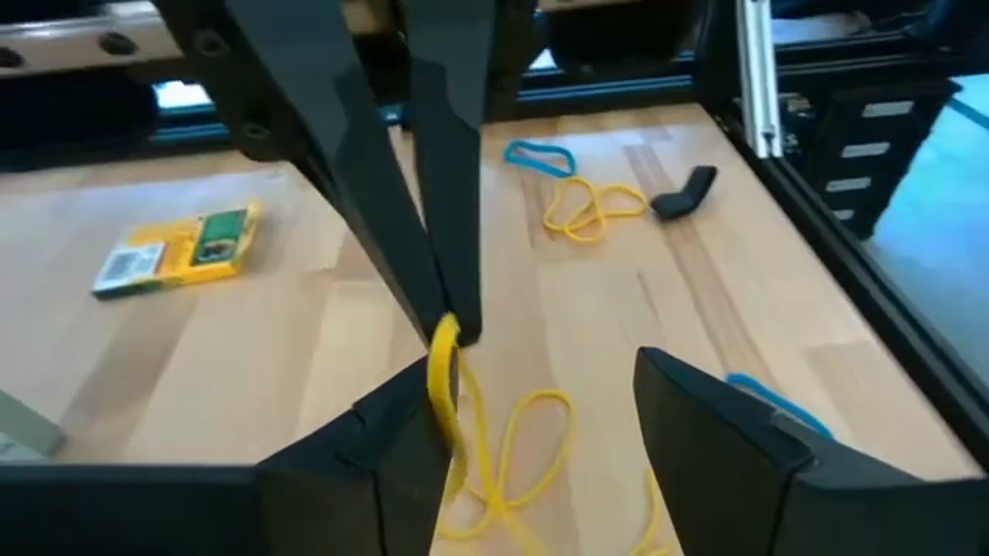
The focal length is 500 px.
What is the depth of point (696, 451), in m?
0.079
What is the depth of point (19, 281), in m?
0.375
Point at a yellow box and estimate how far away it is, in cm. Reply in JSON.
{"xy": [187, 252], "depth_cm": 37.0}
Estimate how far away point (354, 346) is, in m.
0.306
